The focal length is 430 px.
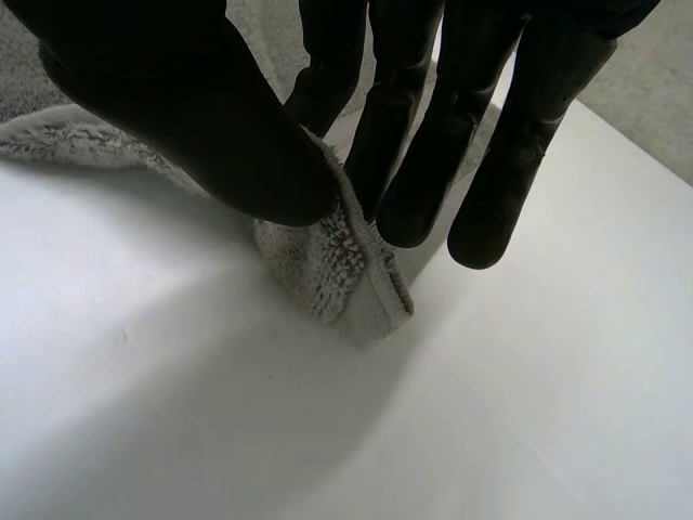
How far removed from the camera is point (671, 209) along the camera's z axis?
1.529 ft

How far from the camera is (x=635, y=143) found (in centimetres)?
56.5

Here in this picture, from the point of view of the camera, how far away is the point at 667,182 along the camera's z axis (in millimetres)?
516

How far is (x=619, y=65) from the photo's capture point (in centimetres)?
54.7

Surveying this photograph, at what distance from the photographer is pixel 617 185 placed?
446 millimetres

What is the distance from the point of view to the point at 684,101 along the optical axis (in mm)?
519
